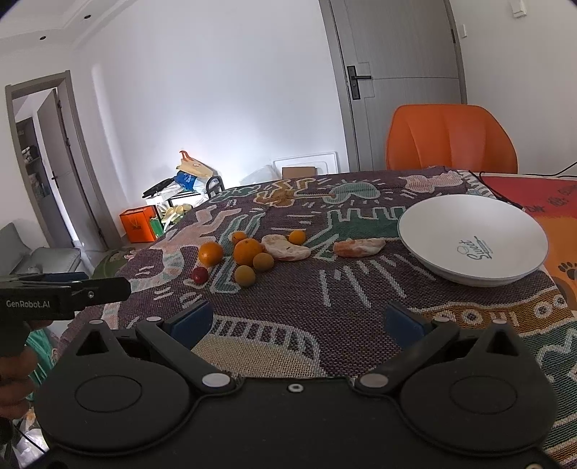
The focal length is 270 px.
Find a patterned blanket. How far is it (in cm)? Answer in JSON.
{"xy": [311, 316], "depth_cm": 27.2}
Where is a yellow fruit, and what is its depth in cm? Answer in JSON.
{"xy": [245, 276], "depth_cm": 33.4}
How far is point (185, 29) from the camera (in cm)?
149.6
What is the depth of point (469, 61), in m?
1.142
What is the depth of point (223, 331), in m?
0.275
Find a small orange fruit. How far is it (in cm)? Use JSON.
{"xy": [211, 253], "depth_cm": 38.8}
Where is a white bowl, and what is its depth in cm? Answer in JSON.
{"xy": [471, 240], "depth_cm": 31.6}
